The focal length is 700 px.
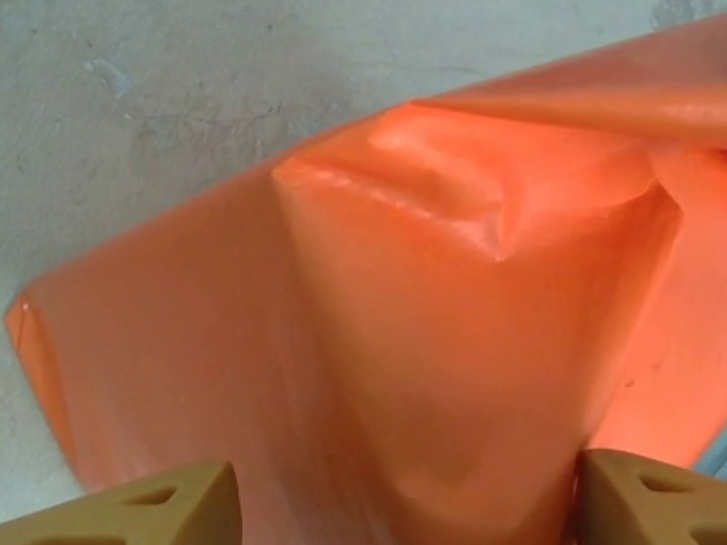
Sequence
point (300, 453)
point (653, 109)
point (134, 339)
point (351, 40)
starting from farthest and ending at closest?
point (351, 40) > point (134, 339) > point (300, 453) > point (653, 109)

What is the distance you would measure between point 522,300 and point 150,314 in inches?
2.67

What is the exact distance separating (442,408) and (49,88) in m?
0.18

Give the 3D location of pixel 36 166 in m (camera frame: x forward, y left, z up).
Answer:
(0.202, 0.094, 0.031)

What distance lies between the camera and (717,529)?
71 millimetres

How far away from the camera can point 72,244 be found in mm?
206

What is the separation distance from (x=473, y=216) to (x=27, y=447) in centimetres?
16.2

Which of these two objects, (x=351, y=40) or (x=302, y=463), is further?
(x=351, y=40)

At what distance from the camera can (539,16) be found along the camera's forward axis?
13.58 inches

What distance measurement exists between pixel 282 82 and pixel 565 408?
19.6cm

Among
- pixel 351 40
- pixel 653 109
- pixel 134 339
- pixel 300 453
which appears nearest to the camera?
pixel 653 109

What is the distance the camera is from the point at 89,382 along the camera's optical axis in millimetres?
161

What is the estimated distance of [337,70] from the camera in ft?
0.88

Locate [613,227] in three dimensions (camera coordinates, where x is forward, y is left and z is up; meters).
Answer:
(0.091, -0.034, 0.006)

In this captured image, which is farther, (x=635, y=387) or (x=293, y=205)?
(x=635, y=387)

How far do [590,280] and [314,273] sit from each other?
36 millimetres

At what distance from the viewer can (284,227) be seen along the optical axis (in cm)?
8.0

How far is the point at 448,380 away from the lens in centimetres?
8.1

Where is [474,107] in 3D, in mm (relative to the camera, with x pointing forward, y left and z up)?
(79, -13, 19)

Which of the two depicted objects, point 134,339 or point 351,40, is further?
point 351,40

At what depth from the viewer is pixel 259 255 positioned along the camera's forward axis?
0.09 m

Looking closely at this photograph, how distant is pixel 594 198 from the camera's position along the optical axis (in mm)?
90
